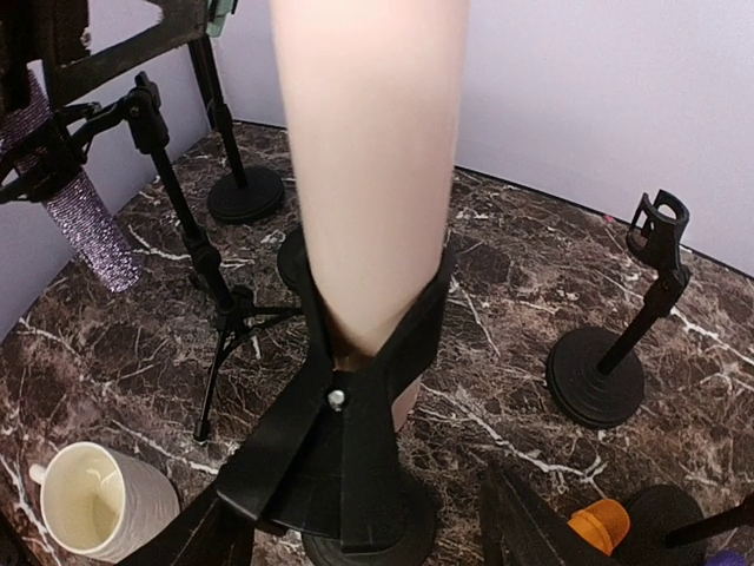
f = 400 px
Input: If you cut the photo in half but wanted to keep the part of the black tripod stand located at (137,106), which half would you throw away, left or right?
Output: Right.
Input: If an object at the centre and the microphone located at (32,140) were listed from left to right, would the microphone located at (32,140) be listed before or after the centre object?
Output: Before.
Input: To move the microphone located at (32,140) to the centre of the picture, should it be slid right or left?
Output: Right.
